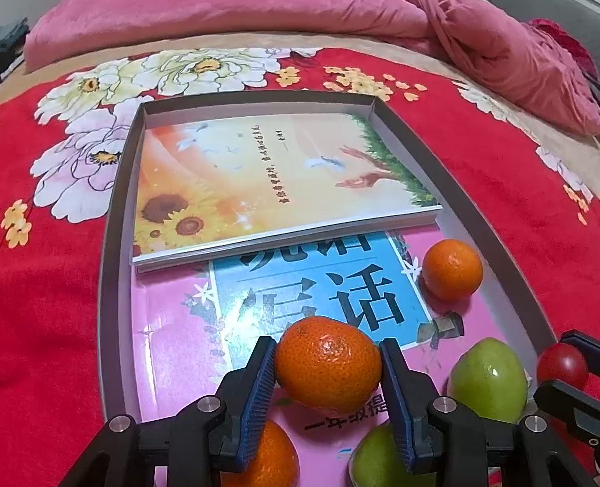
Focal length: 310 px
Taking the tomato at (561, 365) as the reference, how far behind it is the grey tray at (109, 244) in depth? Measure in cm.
4.5 centimeters.

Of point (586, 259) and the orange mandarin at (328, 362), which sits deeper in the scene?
Point (586, 259).

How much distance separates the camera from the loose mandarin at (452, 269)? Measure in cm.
15.7 centimeters.

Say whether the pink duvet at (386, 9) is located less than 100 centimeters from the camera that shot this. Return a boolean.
True

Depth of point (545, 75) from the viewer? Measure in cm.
42.2 centimeters.

